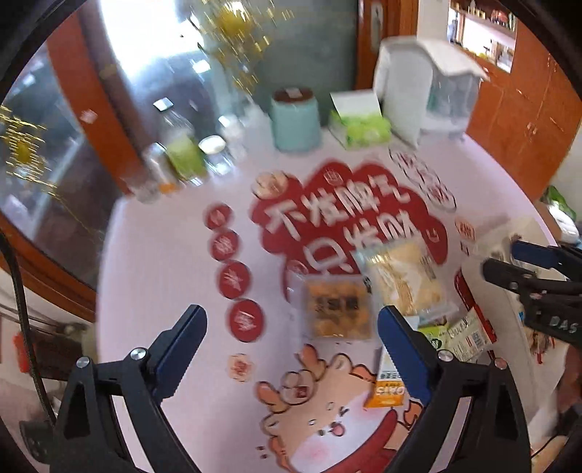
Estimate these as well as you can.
Q1. Work out how far the point at <430, 83> is from the camera's viewpoint.
A1. roughly 0.301 m

Q2. So is the point at <215, 390> further from the camera than 0.1 m, would you say? Yes or no?
A2. yes

Q3. Check whether the point at <303, 251> lies at a greater depth than the point at <355, 360>. Yes or no?
A3. yes

Q4. The point at <409, 252> is it farther from camera than the point at <253, 257>? Yes or no?
A4. no

Q5. please estimate depth for the point at <358, 261>
A5. roughly 0.329 m

